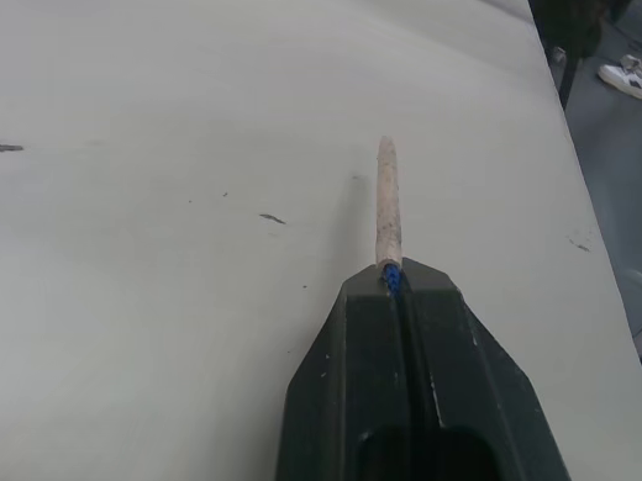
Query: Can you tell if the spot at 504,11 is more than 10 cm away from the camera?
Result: yes
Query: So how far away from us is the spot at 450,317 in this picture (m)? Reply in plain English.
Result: Measured from the camera, the spot at 450,317 is 0.069 m away.
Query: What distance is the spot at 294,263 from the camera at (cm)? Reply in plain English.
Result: The distance from the camera to the spot at 294,263 is 11.6 cm.
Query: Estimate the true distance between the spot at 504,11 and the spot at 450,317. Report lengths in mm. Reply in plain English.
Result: Going straight from the spot at 504,11 to the spot at 450,317 covers 257 mm.
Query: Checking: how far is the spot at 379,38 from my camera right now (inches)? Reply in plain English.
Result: The z-distance from the camera to the spot at 379,38 is 8.0 in.
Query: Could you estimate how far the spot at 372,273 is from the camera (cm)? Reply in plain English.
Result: The z-distance from the camera to the spot at 372,273 is 9.2 cm.
